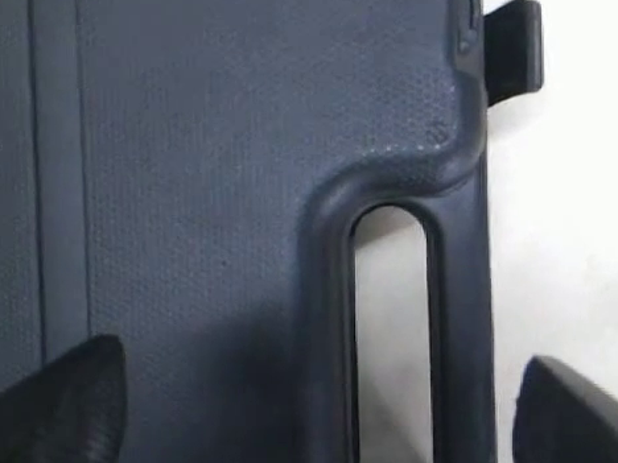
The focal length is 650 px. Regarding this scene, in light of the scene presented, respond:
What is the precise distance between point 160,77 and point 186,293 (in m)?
0.054

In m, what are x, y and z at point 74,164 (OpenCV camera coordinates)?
(-0.059, -0.017, 0.164)

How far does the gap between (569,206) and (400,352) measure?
0.074 m

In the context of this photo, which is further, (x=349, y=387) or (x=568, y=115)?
(x=568, y=115)

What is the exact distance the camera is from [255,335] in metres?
0.158

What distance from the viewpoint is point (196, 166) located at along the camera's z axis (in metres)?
0.159

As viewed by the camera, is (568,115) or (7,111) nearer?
(7,111)

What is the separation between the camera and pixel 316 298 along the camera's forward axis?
0.157 metres

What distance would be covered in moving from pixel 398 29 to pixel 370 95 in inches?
0.65

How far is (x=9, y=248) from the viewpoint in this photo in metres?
0.168

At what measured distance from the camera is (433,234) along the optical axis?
6.45 inches

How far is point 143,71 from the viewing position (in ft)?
0.529

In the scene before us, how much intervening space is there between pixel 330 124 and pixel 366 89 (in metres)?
0.012

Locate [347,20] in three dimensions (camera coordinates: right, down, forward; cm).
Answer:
(0.9, -5.0, 15.4)

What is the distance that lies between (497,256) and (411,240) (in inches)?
1.12

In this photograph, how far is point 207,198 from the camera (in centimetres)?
15.9

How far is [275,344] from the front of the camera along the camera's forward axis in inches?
6.18

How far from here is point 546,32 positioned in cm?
21.5

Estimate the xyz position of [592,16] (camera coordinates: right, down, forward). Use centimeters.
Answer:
(9.3, -7.0, 21.5)

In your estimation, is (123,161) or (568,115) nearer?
(123,161)

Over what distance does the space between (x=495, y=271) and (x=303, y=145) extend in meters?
0.094
